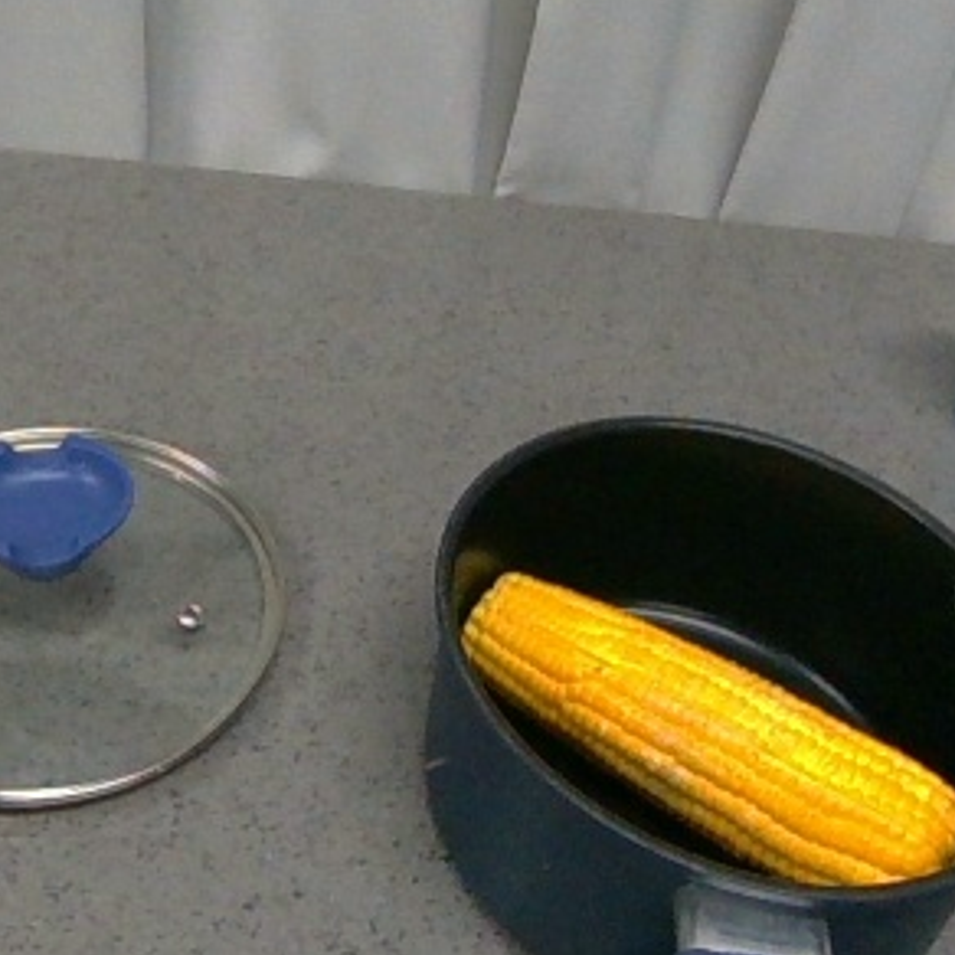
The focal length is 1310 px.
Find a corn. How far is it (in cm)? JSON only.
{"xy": [816, 802], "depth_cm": 33.3}
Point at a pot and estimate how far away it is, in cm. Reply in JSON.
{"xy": [750, 541], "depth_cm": 44.0}
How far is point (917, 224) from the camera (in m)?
0.73
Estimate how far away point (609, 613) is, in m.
0.39
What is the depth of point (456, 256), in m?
0.68
